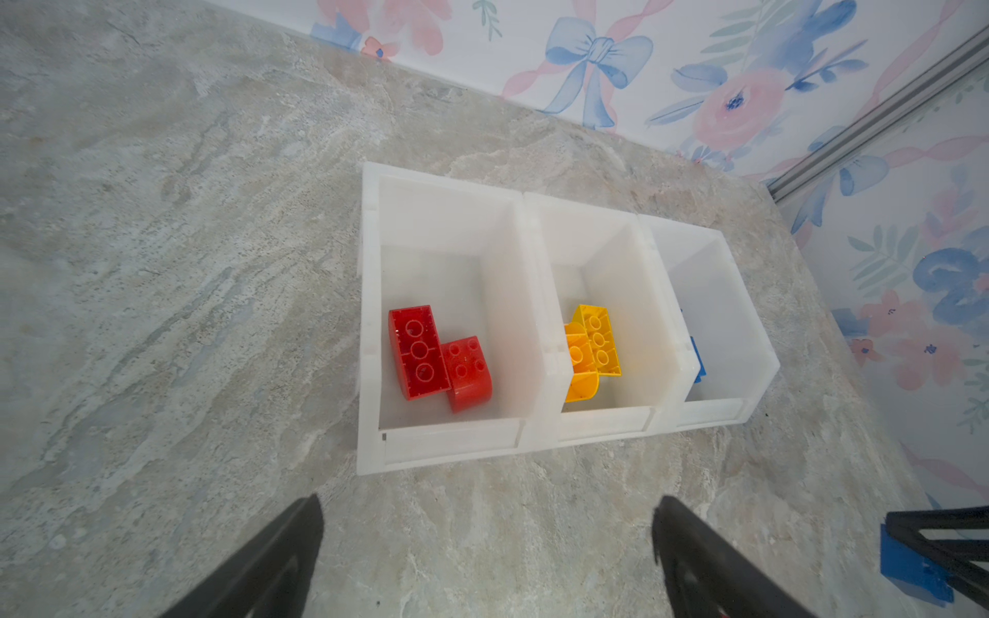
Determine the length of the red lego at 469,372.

about 4.8 centimeters

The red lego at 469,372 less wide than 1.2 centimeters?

no

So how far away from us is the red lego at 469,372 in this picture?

about 26.1 centimeters

